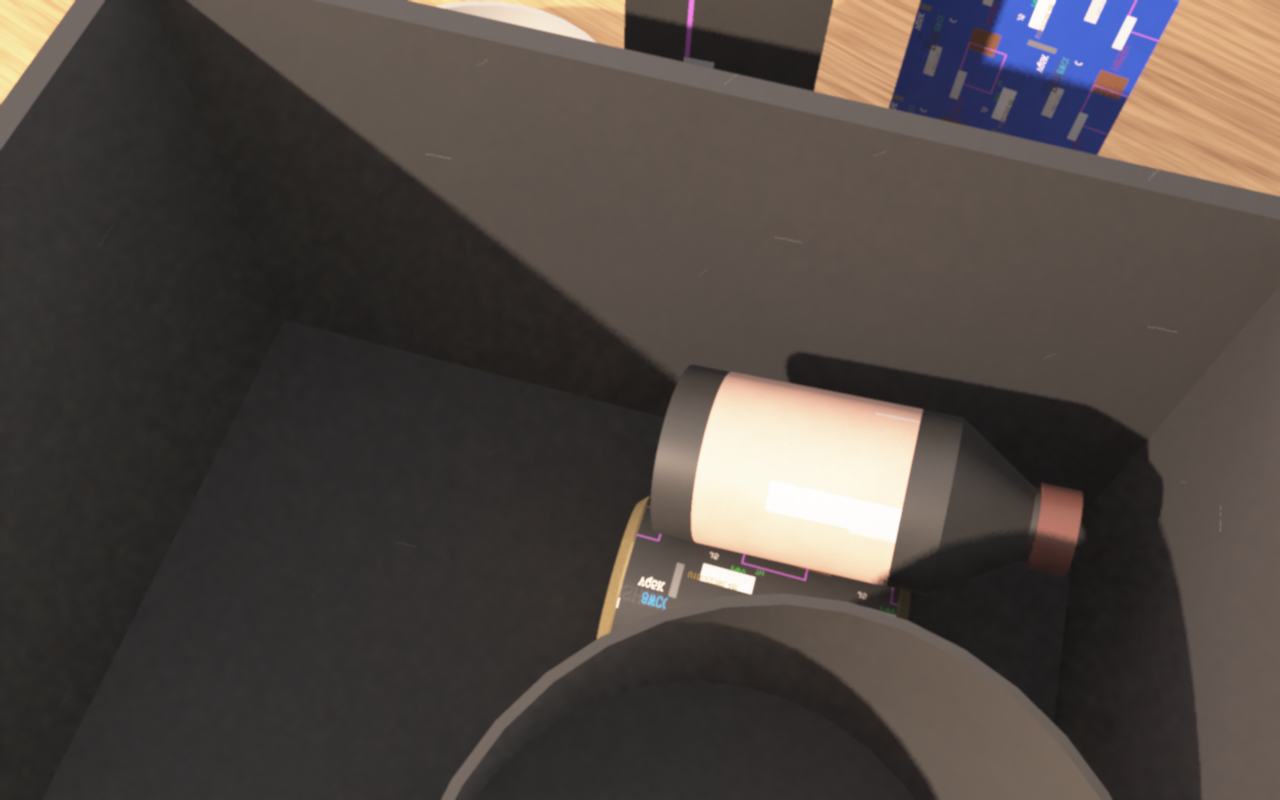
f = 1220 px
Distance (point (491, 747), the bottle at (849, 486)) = 158 millimetres
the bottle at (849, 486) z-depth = 406 millimetres
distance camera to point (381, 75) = 415 millimetres
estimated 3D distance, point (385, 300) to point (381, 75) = 149 millimetres
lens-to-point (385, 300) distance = 546 millimetres
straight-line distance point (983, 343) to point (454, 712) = 256 millimetres
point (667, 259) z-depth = 460 millimetres
